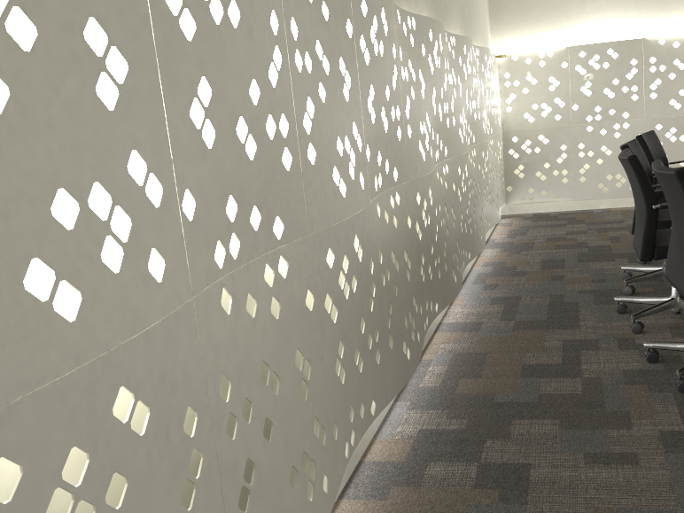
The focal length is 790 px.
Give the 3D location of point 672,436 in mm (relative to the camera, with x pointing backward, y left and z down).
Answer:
(-2276, -984, 534)

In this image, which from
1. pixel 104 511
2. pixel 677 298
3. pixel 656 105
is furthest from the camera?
pixel 656 105

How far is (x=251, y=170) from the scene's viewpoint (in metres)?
1.57

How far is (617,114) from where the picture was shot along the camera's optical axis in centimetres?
661

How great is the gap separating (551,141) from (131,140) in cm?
608

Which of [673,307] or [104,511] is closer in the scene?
[104,511]

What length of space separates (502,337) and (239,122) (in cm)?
212

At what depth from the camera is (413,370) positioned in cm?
278

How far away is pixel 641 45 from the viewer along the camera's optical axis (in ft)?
21.1

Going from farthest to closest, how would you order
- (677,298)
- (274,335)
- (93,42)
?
1. (677,298)
2. (274,335)
3. (93,42)

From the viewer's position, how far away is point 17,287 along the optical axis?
874 millimetres

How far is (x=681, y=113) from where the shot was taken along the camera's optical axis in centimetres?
644

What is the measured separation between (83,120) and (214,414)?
0.55 metres

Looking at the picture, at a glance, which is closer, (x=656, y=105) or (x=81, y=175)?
(x=81, y=175)

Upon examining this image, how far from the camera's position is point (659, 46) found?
6.42 meters

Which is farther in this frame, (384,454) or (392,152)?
(392,152)

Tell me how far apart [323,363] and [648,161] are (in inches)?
114

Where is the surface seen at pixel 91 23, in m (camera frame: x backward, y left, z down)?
(-1.17, 0.36, -0.34)

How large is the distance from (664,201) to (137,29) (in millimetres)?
3923

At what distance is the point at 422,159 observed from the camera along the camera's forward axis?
3153 millimetres

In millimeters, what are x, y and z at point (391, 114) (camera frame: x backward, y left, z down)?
(-2754, -172, -493)

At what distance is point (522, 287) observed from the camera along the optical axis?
433 centimetres

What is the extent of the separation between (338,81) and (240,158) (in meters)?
0.71
